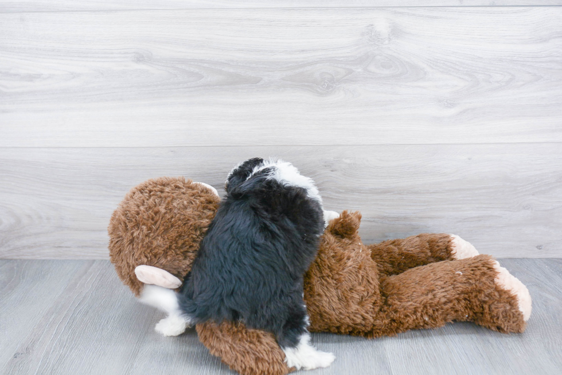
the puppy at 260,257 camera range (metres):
0.63
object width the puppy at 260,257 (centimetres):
14
